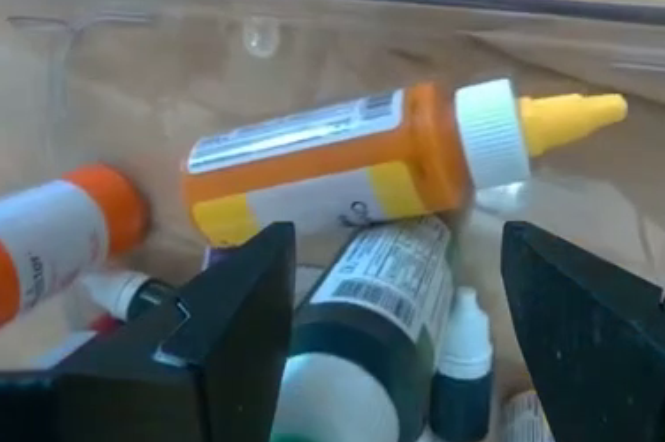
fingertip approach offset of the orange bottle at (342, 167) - 4 centimeters
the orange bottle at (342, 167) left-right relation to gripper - left
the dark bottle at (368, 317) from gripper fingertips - 2 centimeters
